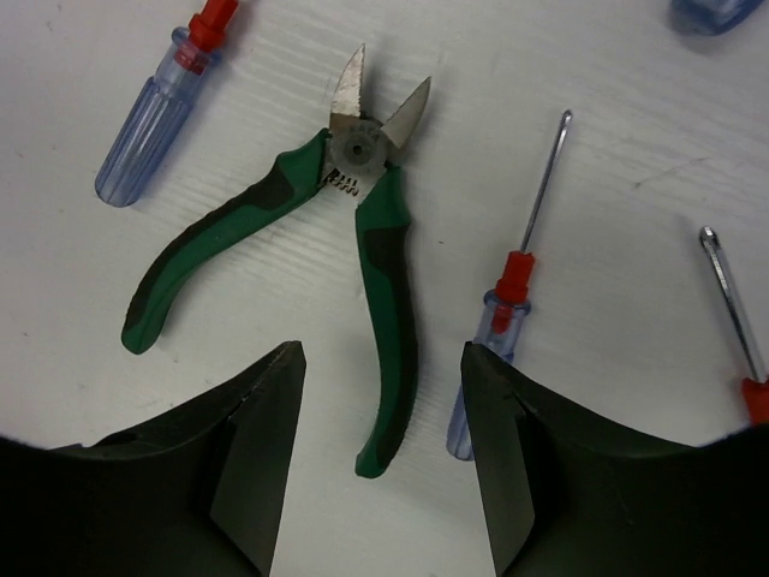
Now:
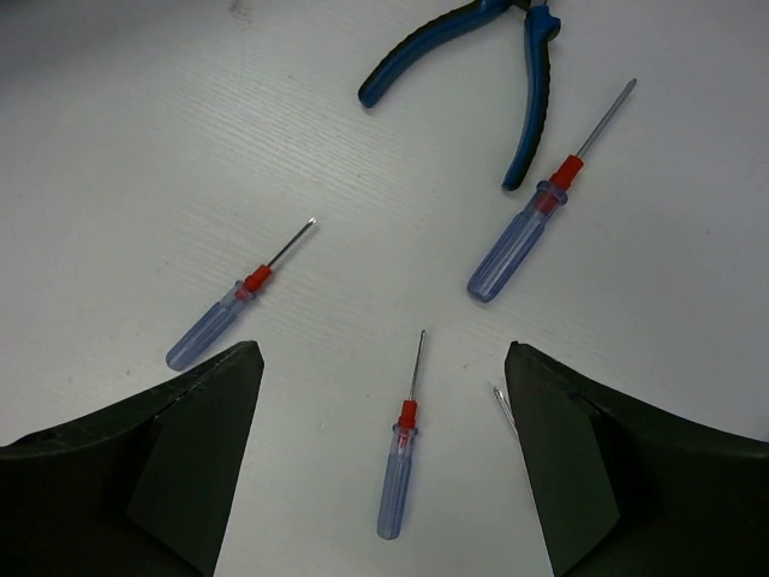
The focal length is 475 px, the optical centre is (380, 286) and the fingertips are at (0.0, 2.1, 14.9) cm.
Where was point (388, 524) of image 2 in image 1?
[457, 446]
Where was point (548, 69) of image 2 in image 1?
out of view
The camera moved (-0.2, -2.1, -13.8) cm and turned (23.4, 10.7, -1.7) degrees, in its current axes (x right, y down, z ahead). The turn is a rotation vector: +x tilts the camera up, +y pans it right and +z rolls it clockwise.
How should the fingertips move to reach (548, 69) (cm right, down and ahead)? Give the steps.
Same point in image 1: out of view, so can't triangulate
Depth by eye ≈ 27.9 cm
Right of the camera ≈ 10.0 cm
Down from the camera ≈ -12.9 cm
Offset = (right, down, depth) − fingertips = (10.0, -12.9, 27.9) − (0.0, 2.1, 14.9) = (10.0, -15.0, 13.0) cm
Is that point where the fingertips would close? no
